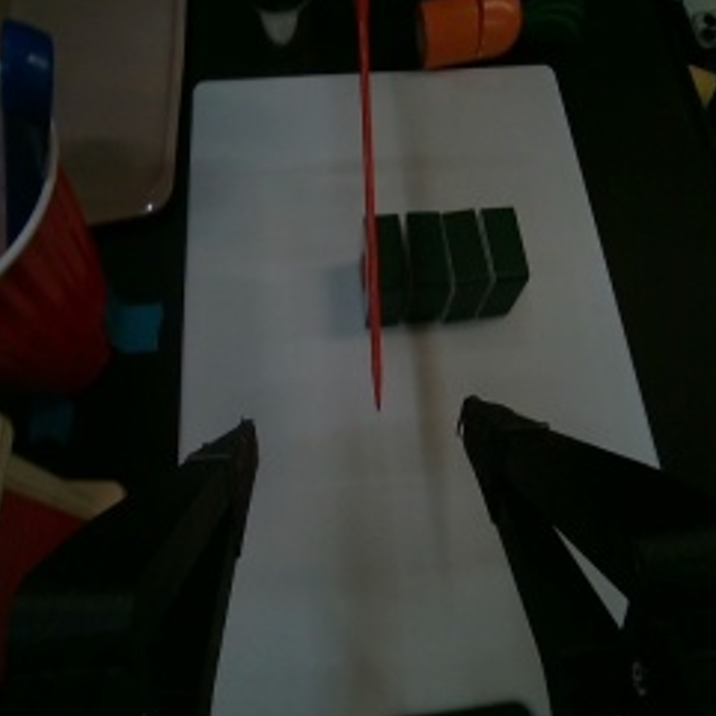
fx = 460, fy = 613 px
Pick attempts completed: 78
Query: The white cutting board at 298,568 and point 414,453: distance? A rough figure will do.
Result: About 80 mm
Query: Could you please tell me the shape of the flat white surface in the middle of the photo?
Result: A rectangle with rounded corners
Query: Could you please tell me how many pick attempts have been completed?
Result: 78 pick attempts have been completed.
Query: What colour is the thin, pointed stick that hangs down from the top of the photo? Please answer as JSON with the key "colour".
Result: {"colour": "red"}
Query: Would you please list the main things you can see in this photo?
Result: I can see a white board, a row of dark blocks, a thin pointed stick, a ridged container, an orange object and two black gripper fingers.
